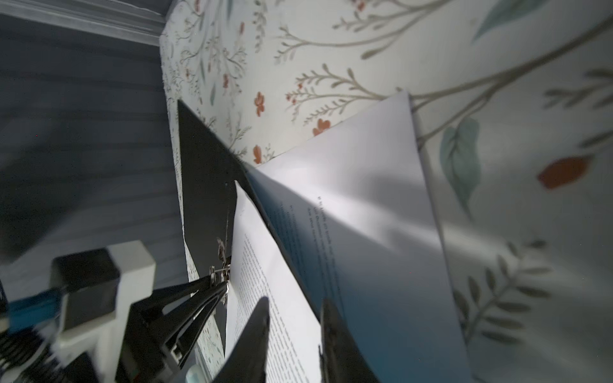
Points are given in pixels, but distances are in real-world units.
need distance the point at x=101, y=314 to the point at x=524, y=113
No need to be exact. 0.22 m.
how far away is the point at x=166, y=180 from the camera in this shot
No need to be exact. 0.54 m.
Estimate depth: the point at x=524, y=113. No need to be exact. 0.06 m.
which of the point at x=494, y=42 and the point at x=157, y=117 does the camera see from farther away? The point at x=157, y=117.
